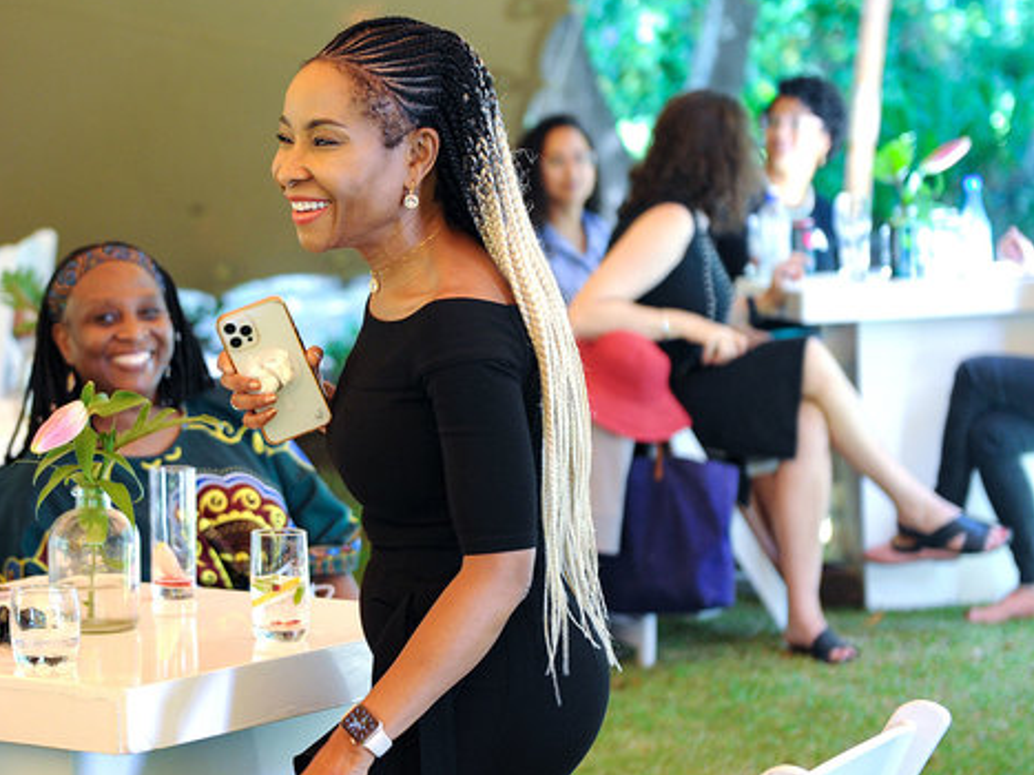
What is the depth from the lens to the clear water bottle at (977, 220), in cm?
606.2
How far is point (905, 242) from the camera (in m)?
6.090
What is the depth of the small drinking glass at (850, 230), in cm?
593.8
